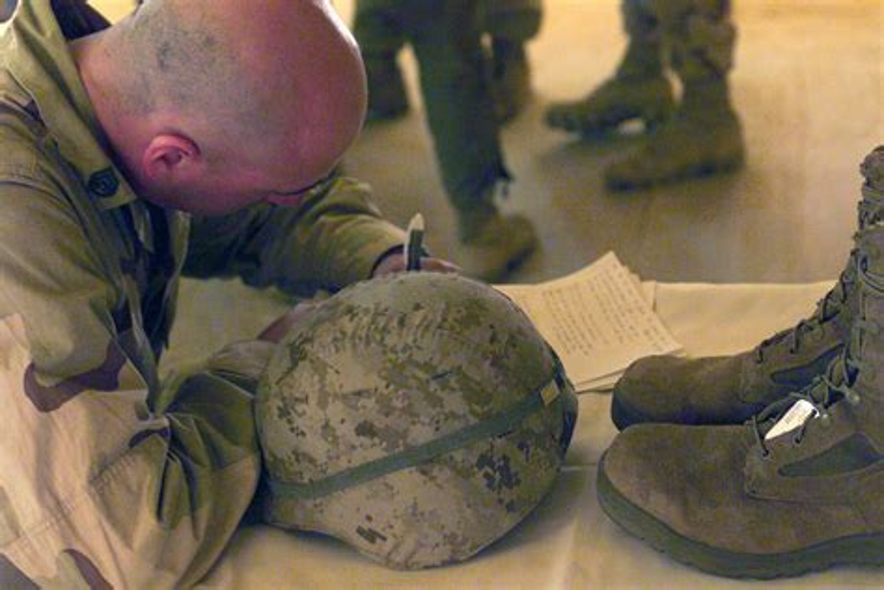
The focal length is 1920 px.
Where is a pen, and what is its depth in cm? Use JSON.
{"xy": [414, 243], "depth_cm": 194.8}
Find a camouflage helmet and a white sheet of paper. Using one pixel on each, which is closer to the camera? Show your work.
Camouflage helmet: pixel (413, 419), depth ~ 174.2 cm
White sheet of paper: pixel (595, 320), depth ~ 212.5 cm
Compare the depths: 174.2 < 212.5
Closer to the camera: camouflage helmet
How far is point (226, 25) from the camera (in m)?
1.713
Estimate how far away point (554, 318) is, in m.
2.133
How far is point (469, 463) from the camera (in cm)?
174.6
